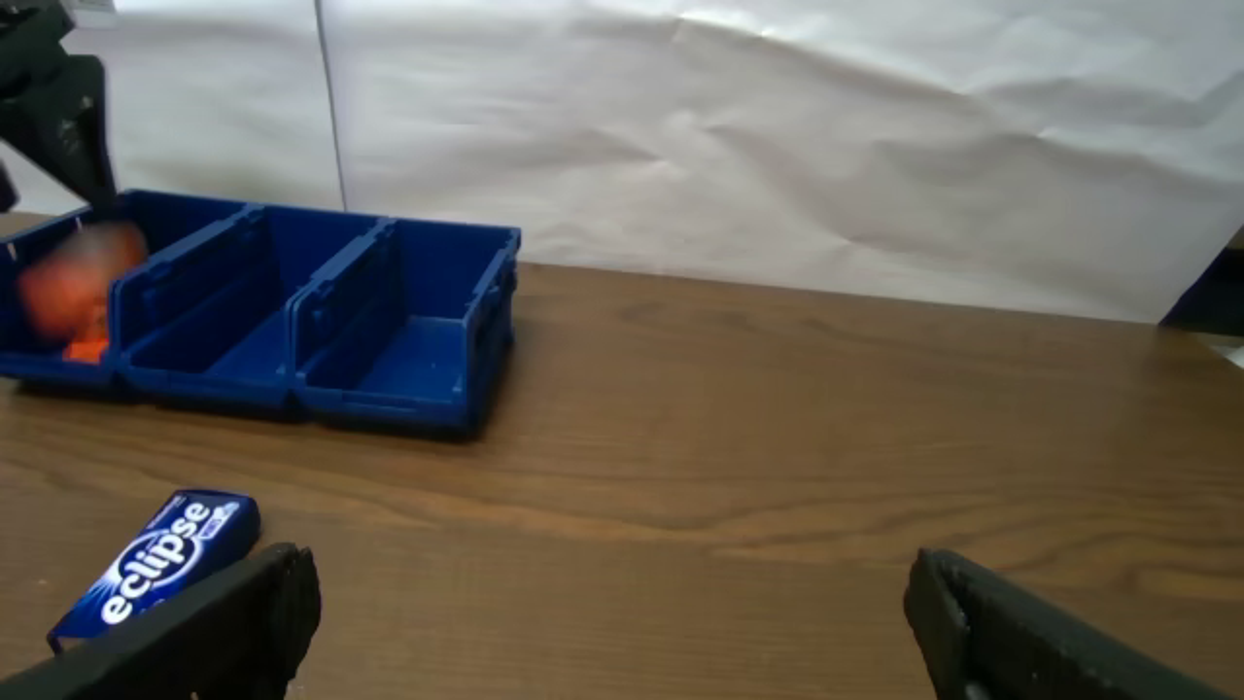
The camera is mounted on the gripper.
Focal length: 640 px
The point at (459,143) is 10.8cm above the tabletop.
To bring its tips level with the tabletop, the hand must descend 16.7cm.
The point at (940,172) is 12.4cm above the tabletop.
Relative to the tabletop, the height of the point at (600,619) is 0.0cm.
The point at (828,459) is 0.0cm above the tabletop.
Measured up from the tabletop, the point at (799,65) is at 19.6cm.
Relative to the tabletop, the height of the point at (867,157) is 13.0cm.
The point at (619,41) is 20.0cm above the tabletop.
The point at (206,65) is 15.3cm above the tabletop.
